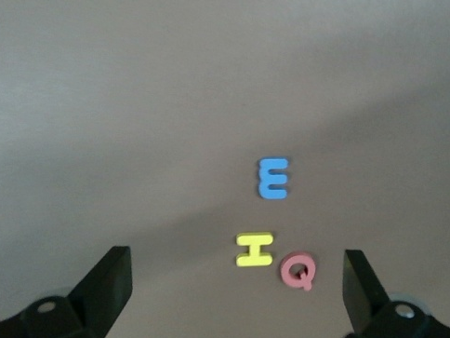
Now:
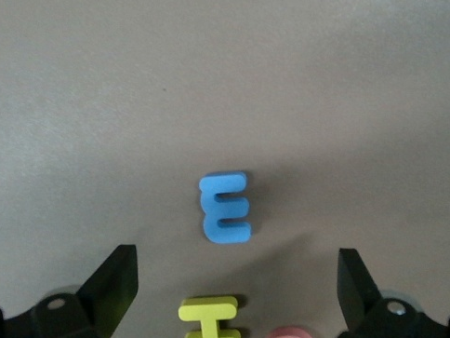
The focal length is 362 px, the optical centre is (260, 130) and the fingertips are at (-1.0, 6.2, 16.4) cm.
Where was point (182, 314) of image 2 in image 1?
[239, 241]
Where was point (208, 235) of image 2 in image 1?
[261, 194]
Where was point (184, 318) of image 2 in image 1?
[239, 244]
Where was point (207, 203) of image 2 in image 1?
[263, 174]
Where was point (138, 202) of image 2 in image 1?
[218, 173]
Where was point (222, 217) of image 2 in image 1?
[271, 183]
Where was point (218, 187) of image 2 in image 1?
[271, 165]
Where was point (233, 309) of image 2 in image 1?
[271, 238]
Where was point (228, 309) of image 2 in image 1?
[268, 238]
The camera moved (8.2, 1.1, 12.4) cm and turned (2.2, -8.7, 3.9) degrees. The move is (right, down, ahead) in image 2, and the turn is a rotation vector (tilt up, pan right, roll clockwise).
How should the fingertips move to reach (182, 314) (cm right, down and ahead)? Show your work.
Same point in image 1: (239, 241)
Lens distortion: small
With the camera's turn undone = (239, 241) rotated by (-2.2, 8.7, -3.9) degrees = (302, 256)
Disparity in x = 302 − 182 = 120 px
Pixels from centre = 302 − 260 = 42 px
Depth = (focal length × move right − pixels from centre × move ahead) ÷ disparity = (362 × 8.2 − 42 × 12.4) ÷ 120 = (2968.4 − 520.8) ÷ 120 = 2447.6 ÷ 120 = 20.4 cm
Right of the camera = (x − centre x) × depth ÷ focal length = (182 − 260) × 20.4 ÷ 362 = -4.4 cm
Down from the camera = (y − centre y) × depth ÷ focal length = (314 − 130) × 20.4 ÷ 362 = 10.4 cm
Offset = (right, down, depth) − fingertips = (-4.4, 10.4, 20.4) − (-1.0, 6.2, 16.4) = (-3.4, 4.2, 4.0) cm
Between the fingers? no
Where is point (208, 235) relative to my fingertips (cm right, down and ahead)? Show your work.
Same point in image 1: (261, 194)
Lens distortion: small
With the camera's turn undone = (261, 194) rotated by (-2.2, 8.7, -3.9) degrees = (322, 207)
Disparity in x = 322 − 208 = 114 px
Pixels from centre = 322 − 260 = 62 px
Depth = (focal length × move right − pixels from centre × move ahead) ÷ disparity = (362 × 8.2 − 62 × 12.4) ÷ 114 = (2968.4 − 768.8) ÷ 114 = 2199.6 ÷ 114 = 19.3 cm
Right of the camera = (x − centre x) × depth ÷ focal length = (208 − 260) × 19.3 ÷ 362 = -2.8 cm
Down from the camera = (y − centre y) × depth ÷ focal length = (235 − 130) × 19.3 ÷ 362 = 5.6 cm
Offset = (right, down, depth) − fingertips = (-2.8, 5.6, 19.3) − (-1.0, 6.2, 16.4) = (-1.8, -0.6, 2.9) cm
Between the fingers? no
